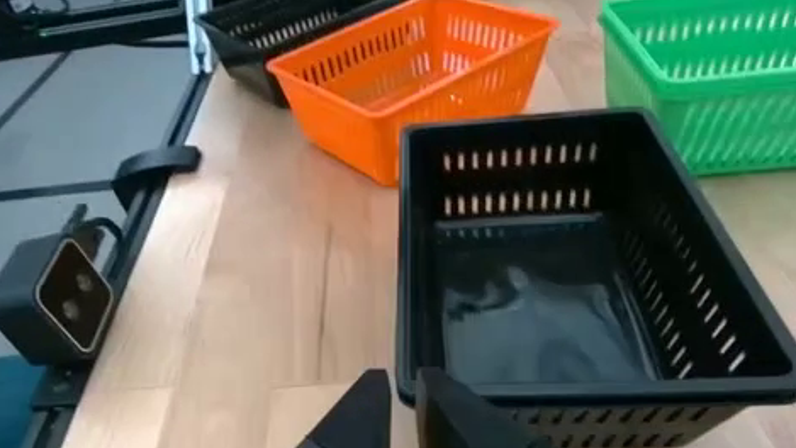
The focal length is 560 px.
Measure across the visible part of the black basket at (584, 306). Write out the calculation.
Physical size ~ 10.8 cm
Opposite edges: (399, 279), (754, 279)
Size in the image = 754 - 399 = 355 px
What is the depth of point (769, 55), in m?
0.333
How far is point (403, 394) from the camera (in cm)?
16.4
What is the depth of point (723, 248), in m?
0.177
